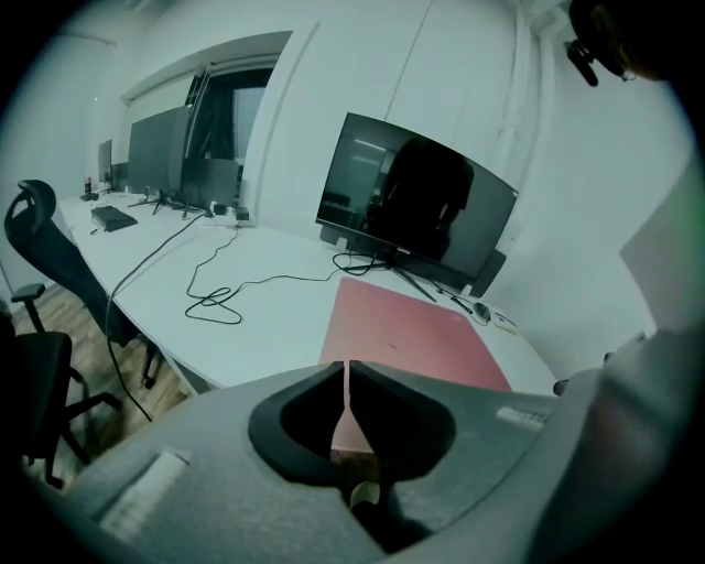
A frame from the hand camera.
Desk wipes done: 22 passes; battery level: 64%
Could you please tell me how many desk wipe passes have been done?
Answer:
22 passes have been done.
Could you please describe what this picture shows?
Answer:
It is a wide-angle view past a gripper of a white office desk with monitors, loose black cables and a pink mat, with black chairs to the left.
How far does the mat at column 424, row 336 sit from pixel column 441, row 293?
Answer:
33.9 cm
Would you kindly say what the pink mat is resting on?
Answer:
The pink mat is lying on the white desk.
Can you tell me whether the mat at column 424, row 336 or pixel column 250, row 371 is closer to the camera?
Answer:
Pixel column 250, row 371
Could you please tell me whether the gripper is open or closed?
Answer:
The gripper looks nearly closed, with only a narrow gap between its black tips.
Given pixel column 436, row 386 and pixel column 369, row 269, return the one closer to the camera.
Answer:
Pixel column 436, row 386
